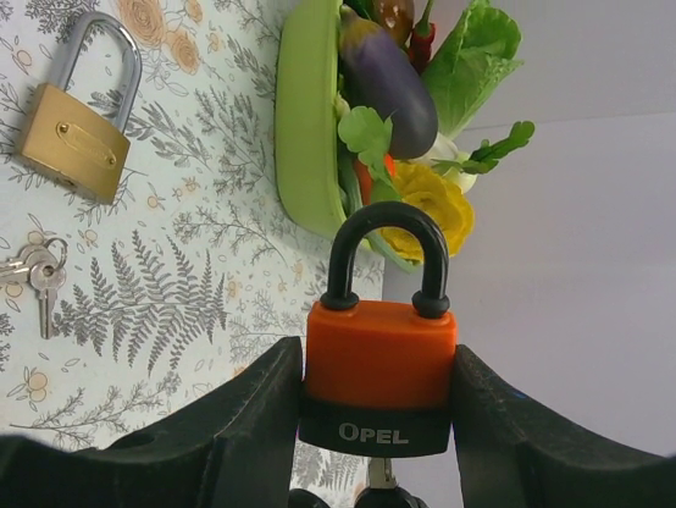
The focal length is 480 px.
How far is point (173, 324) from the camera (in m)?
0.358
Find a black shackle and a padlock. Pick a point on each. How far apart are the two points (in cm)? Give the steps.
Black shackle: at (383, 214), depth ≈ 12.4 cm
Padlock: at (66, 143), depth ≈ 26.1 cm
Difference across the image ≈ 18.6 cm
Depth difference = 26.1 − 12.4 = 13.7 cm
Straight-line distance = √(difference across the image² + depth difference²) = √(18.6² + 13.7²) = 23.1 cm
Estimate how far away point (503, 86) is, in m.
0.687
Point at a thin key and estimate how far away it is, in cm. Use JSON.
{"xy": [46, 277], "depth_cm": 26.4}
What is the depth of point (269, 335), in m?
0.475
